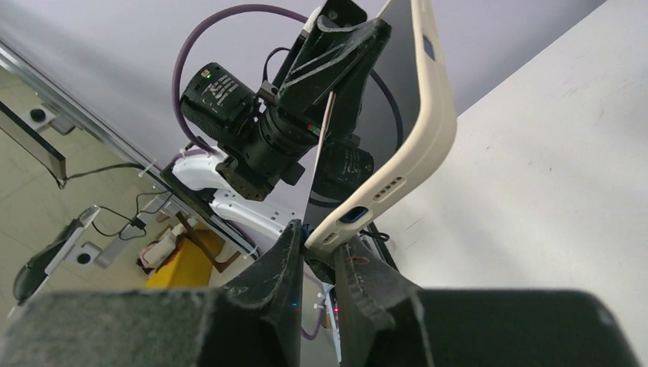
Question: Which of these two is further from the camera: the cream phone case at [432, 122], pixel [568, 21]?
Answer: pixel [568, 21]

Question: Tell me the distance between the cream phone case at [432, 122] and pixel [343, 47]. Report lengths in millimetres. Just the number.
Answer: 135

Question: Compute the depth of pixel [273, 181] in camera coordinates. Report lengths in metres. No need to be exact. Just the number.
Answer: 0.36

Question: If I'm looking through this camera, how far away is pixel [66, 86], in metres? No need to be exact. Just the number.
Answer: 0.65

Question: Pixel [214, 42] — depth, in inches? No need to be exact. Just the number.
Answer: 26

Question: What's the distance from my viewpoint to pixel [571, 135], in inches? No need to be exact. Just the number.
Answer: 20

